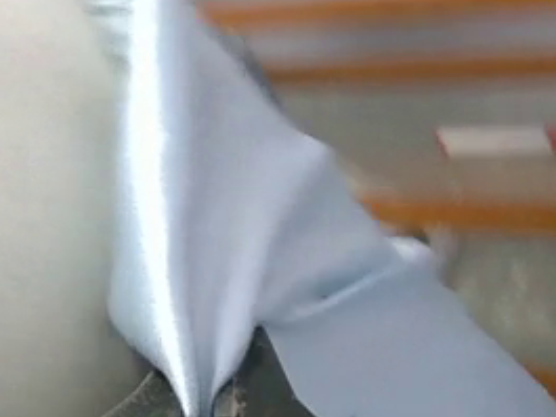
If I'm looking through this camera, how far away is the surface at [322, 271], in millimeters?
136

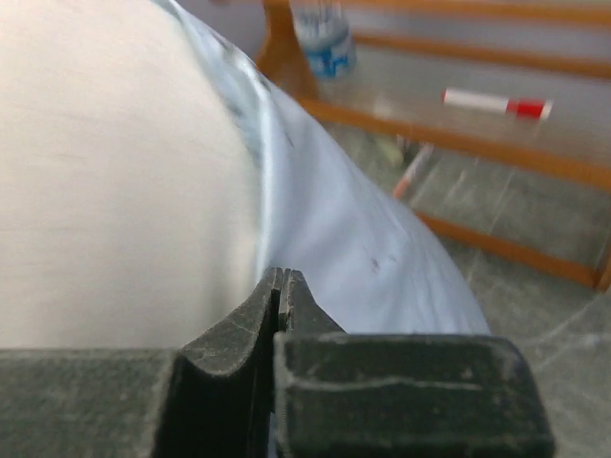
If I'm looking through this camera, how far away is the surface at [479, 86], in millimeters?
468

